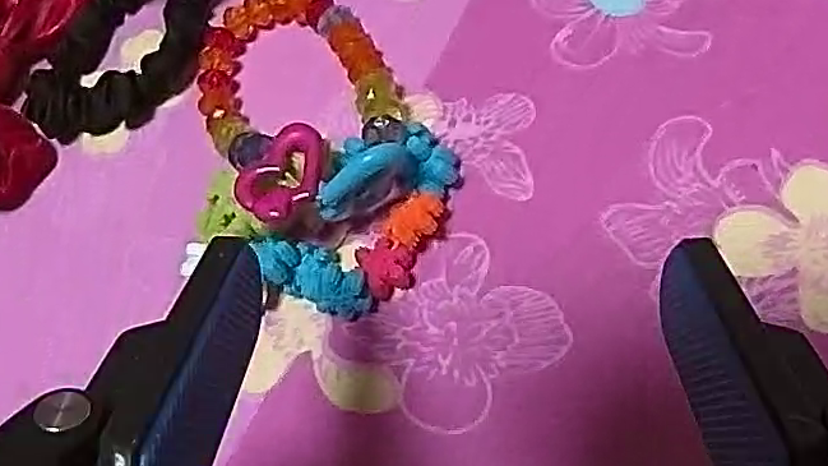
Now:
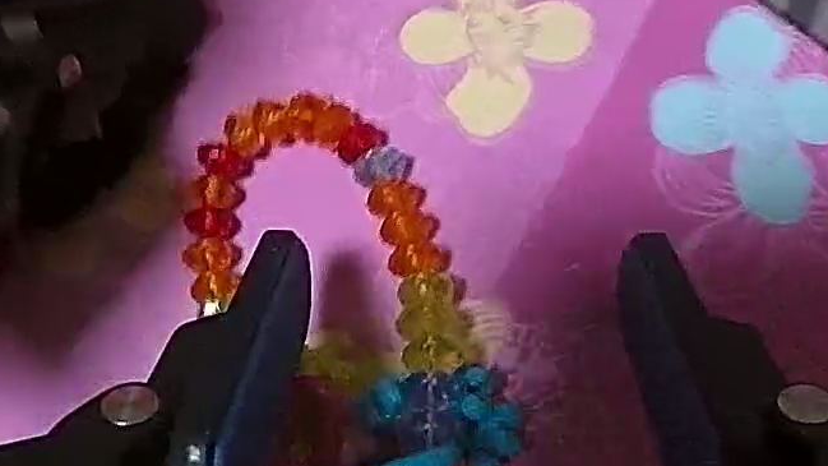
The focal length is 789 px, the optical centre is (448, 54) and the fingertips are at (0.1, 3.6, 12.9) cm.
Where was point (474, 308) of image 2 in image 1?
[411, 101]
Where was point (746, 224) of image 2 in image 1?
[600, 18]
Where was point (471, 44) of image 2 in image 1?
out of view
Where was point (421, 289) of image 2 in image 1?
[371, 85]
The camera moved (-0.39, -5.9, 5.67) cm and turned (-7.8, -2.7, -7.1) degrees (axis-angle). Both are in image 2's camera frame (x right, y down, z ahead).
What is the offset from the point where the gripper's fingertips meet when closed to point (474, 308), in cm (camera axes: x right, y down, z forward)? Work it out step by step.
Same point in image 1: (411, 101)
Lens distortion: small
With the camera's turn undone = (411, 101) rotated by (7.8, 2.7, 7.1) degrees = (449, -9)
Shift in y = -9 - 308 = -317 px
Pixels from centre = -9 - 54 = -63 px
Depth = (focal length · move down - pixels from centre · move ahead) / shift = (789 · (-5.9) - (-63) · 5.67) / (-317) = (-4655.1 - (-357.21)) / (-317) = -4297.89 / (-317) = 13.6 cm
Right of the camera = (x - centre x) · depth / focal length = (474 - 448) · 13.6 / 789 = 0.4 cm
Down from the camera = (y - centre y) · depth / focal length = (308 - 54) · 13.6 / 789 = 4.4 cm
From the fingertips = (right, down, depth) - fingertips = (0.4, 4.4, 13.6) - (0.1, 3.6, 12.9) = (0.3, 0.8, 0.7) cm
Between the fingers? maybe
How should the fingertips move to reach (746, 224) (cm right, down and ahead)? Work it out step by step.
Same point in image 1: (600, 18)
Lens distortion: large, but it mostly cancels out here
With the camera's turn undone = (600, 18) rotated by (7.8, 2.7, 7.1) degrees = (651, -70)
Shift in y = -70 - 224 = -294 px
Pixels from centre = -70 - 54 = -124 px
Depth = (focal length · move down - pixels from centre · move ahead) / shift = (789 · (-5.9) - (-124) · 5.67) / (-294) = (-4655.1 - (-703.08)) / (-294) = -3952.02 / (-294) = 13.4 cm
Right of the camera ≈ 5.5 cm
Down from the camera ≈ 3.1 cm
From the fingertips = (right, down, depth) - fingertips = (5.5, 3.1, 13.4) - (0.1, 3.6, 12.9) = (5.4, -0.5, 0.5) cm
Between the fingers? no
